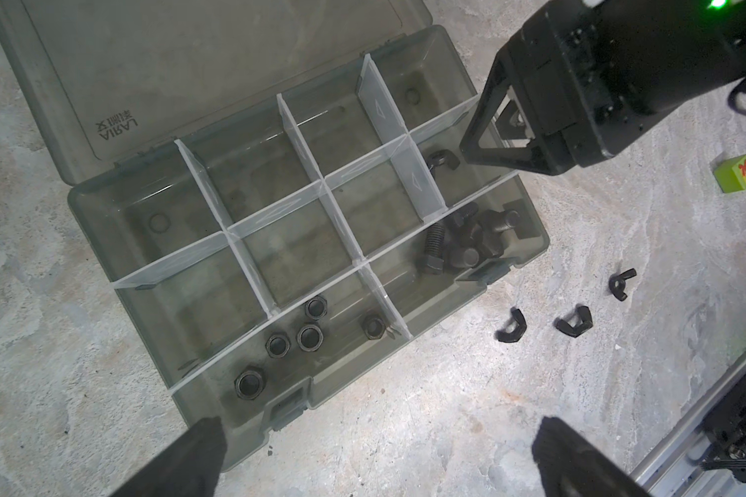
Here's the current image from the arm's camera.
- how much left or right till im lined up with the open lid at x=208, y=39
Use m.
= left: 0.146
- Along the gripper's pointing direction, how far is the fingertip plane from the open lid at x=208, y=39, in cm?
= 25.7
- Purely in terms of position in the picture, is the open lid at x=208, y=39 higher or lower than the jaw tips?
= higher
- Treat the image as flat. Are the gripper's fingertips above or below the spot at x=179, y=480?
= above
